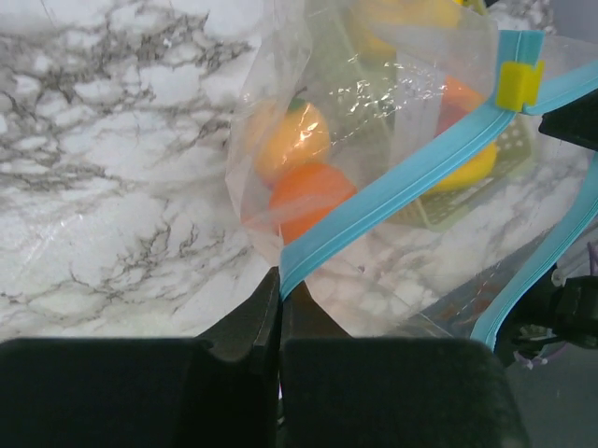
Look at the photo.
Give me the range from the camera to the spot at 494,425. Use a full sentence.

The distance from the camera to the spot at 494,425 comes out to 1 inch.

I want to know how far the spot at 460,257 is from the camera. Use a full sentence.

The depth of the spot at 460,257 is 21 inches.

Along the viewing direction, how far away is the spot at 34,256? Use a full sentence.

The camera depth at the spot at 34,256 is 13 inches.

What's the depth of the spot at 498,240 in this frame? Use a full sentence.

The range from the camera to the spot at 498,240 is 22 inches.

How far back from the lens is the spot at 579,291? Use a full sentence.

The spot at 579,291 is at a depth of 18 inches.

Would you say the spot at 24,58 lies more than 5 inches from where the camera is?

Yep

Please report the distance between the lens and the spot at 3,127. Use a full sentence.

The range from the camera to the spot at 3,127 is 12 inches.

